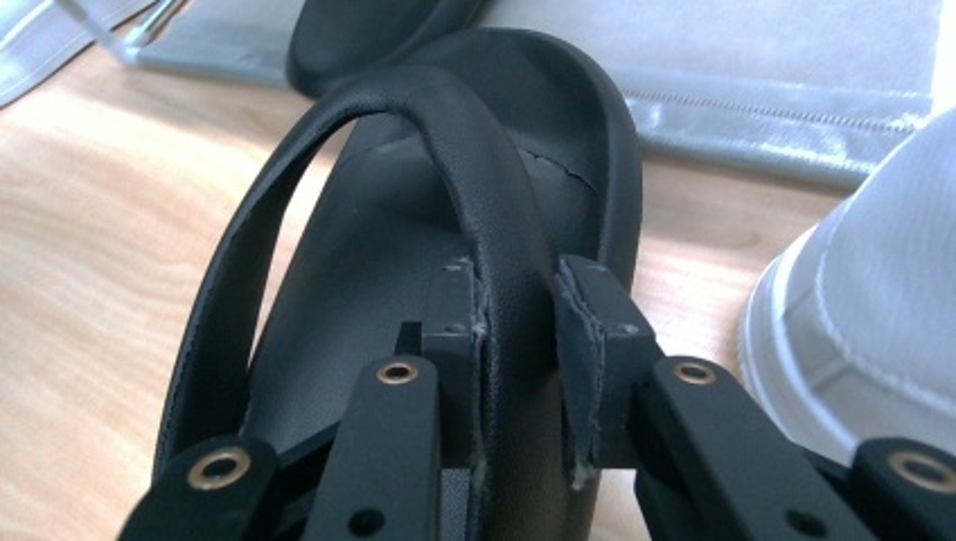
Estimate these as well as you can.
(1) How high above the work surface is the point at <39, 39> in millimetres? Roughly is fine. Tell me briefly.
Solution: It's 19 mm up.
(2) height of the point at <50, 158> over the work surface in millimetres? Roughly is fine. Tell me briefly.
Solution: It's 0 mm up.
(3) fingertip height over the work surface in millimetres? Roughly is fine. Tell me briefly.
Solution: The tips are 71 mm up.
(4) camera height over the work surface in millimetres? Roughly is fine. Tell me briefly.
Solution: It's 174 mm up.
